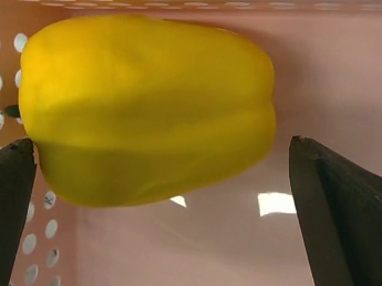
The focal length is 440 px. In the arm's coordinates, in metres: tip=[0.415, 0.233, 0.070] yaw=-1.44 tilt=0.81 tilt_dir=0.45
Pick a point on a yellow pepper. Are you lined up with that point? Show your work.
Yellow pepper: at (146, 110)
Spot straight below the gripper: (166, 150)
Error right in the picture ~ -0.002 m
Error up in the picture ~ 0.014 m
Picture right, in the arm's axes = (cos(yaw), sin(yaw)) = (cos(-1.44), sin(-1.44)) = (0.130, -0.991)
Picture up, in the arm's axes = (-sin(yaw), cos(yaw)) = (0.991, 0.130)
Move = error right * picture right + error up * picture up = -0.002 * (0.130, -0.991) + 0.014 * (0.991, 0.130) = (0.014, 0.004) m
Goal = tip + move = (0.415, 0.233) + (0.014, 0.004) = (0.429, 0.237) m
Distance to move = sqrt(0.014**2 + 0.004**2) = 0.015 m
Lined up (within 0.02 m)? 0.015 < 0.02, so yes
